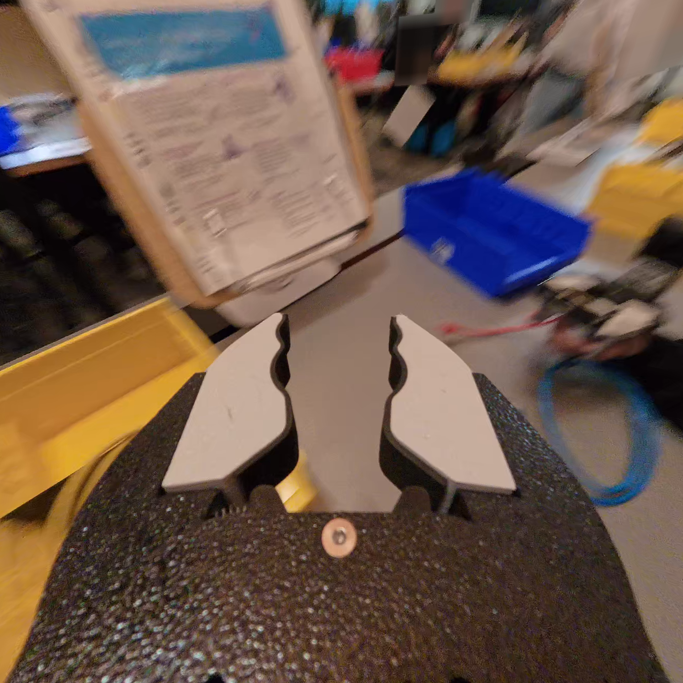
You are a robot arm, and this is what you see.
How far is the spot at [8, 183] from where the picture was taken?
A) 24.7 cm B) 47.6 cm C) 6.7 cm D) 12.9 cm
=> B
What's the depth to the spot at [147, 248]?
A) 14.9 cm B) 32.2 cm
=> B
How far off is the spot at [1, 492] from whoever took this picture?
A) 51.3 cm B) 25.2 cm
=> B
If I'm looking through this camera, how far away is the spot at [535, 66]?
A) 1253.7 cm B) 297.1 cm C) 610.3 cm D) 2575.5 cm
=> B
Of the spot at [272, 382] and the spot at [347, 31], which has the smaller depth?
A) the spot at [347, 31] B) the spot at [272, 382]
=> B
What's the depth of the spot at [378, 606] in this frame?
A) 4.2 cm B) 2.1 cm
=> A
